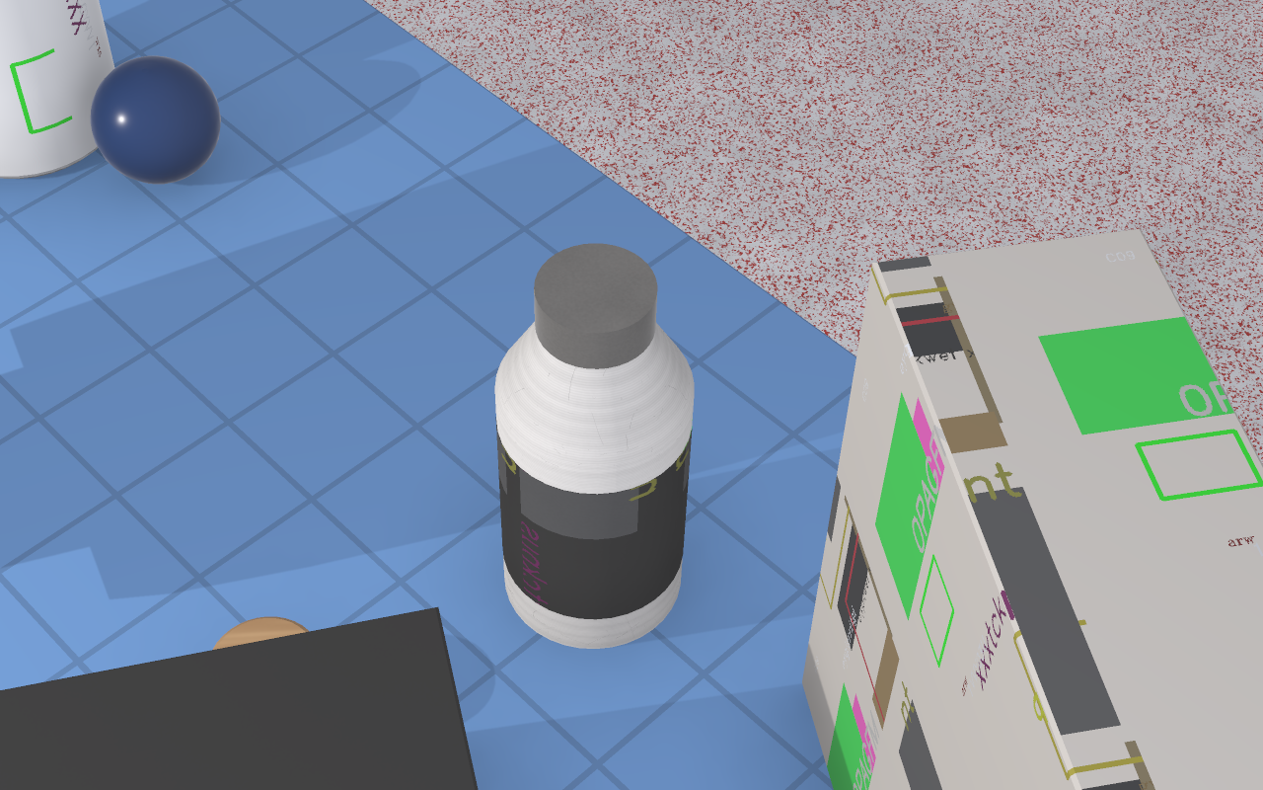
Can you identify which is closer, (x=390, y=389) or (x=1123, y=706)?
(x=1123, y=706)

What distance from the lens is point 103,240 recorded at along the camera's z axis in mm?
638

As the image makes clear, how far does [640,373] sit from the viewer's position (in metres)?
0.47

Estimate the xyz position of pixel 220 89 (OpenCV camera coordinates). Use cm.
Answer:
(-14.8, -11.0, 68.9)

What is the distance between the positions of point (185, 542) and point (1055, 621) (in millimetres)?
297

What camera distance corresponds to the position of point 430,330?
61.5 cm

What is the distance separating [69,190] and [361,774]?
0.29 m

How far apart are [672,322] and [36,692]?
246 mm

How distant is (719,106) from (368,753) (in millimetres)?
1395

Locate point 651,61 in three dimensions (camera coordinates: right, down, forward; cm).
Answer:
(1.9, -31.8, 182.6)

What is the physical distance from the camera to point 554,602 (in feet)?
1.72

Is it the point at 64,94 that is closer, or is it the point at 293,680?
the point at 293,680

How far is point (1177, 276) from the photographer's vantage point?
1655 millimetres

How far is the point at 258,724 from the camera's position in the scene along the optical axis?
1.474 ft

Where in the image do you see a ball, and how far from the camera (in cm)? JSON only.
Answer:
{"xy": [155, 119], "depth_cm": 62.5}

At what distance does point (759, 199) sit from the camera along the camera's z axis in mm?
1706

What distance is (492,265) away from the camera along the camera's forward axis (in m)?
0.64
